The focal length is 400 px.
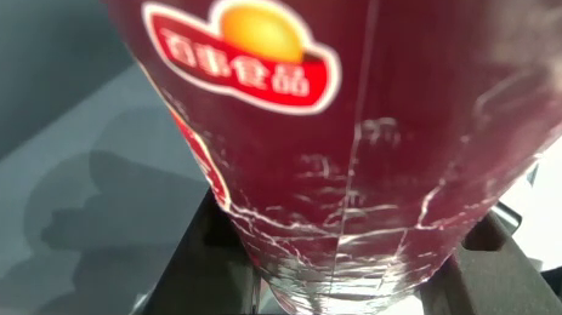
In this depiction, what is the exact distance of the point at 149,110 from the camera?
0.291m

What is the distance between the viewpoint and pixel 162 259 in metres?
0.245

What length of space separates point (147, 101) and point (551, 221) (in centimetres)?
50.5

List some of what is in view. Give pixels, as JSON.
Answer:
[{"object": "can", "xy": [401, 108]}]

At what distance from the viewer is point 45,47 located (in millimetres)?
297

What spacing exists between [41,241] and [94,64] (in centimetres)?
13.4

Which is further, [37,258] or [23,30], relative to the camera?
[23,30]

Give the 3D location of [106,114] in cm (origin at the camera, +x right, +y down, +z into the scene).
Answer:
(-12.1, -3.0, 28.2)

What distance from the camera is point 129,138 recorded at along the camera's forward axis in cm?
27.7

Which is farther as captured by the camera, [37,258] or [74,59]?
[74,59]

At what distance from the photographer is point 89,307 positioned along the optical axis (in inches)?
8.85

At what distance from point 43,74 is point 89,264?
0.143 meters

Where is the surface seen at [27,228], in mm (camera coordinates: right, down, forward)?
(-147, 41, 237)

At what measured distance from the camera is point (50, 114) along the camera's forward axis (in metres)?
0.273

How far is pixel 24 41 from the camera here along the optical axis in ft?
0.972

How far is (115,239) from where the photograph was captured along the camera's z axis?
0.804 ft

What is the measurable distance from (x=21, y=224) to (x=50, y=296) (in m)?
0.047

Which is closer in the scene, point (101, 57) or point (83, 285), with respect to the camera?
point (83, 285)
